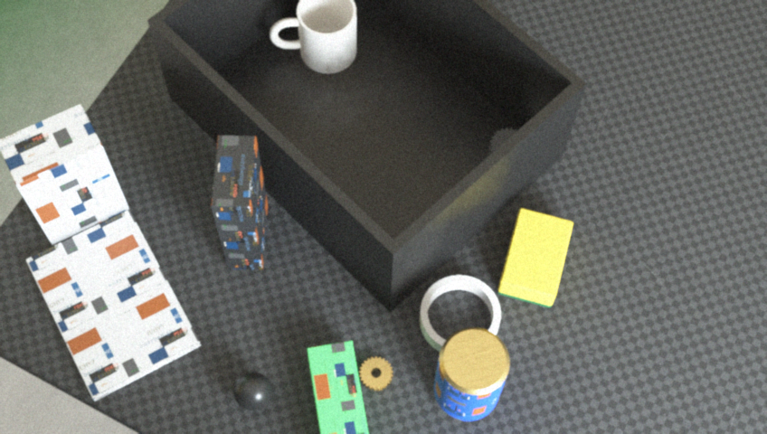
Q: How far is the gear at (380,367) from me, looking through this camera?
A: roughly 4.3 ft
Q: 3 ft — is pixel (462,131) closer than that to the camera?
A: no
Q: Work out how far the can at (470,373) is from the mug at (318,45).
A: roughly 1.5 ft
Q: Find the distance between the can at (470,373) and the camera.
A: roughly 3.9 ft
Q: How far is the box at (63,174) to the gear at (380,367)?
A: roughly 1.3 ft
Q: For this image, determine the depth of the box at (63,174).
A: roughly 4.1 ft
